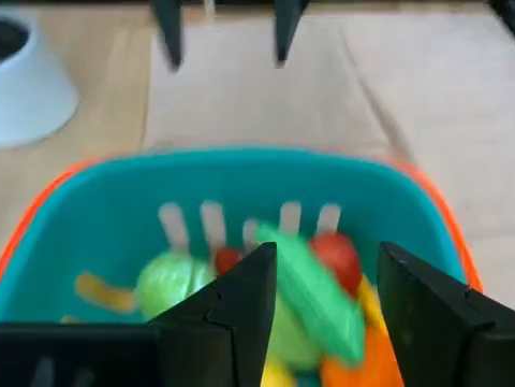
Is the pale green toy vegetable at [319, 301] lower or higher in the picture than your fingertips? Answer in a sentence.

The pale green toy vegetable at [319, 301] is lower in the picture.

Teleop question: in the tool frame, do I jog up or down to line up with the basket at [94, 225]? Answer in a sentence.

In the end effector's frame, the vertical direction toward the basket at [94, 225] is down.

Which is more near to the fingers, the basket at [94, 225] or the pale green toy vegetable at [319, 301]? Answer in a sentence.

The pale green toy vegetable, it's closer.

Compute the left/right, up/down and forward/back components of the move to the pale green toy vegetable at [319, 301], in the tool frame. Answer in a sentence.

Shift 0.2 cm right, 6.7 cm down and 6.8 cm forward.

